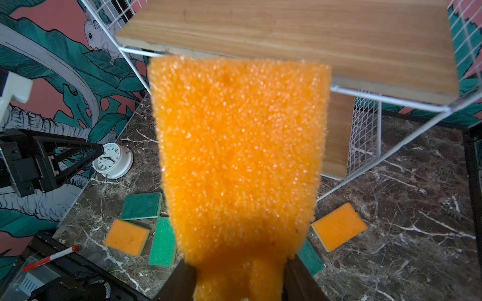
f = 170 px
[INFO] true length of the squeezed orange sponge at pixel (342,225): 0.12 m.
[INFO] the marker camera distance: 0.50 m.
[INFO] longest side of the green sponge at pixel (143,205): 0.13 m.
[INFO] the green sponge at pixel (143,205) depth: 0.52 m.
[INFO] d(the green sponge at pixel (143,205), the marker at pixel (74,248)): 0.23 m.
[INFO] lens-to-squeezed orange sponge at pixel (342,225) distance: 0.43 m.
[INFO] 3D distance between the yellow sponge at pixel (126,238) and the squeezed orange sponge at pixel (342,225): 0.60 m.
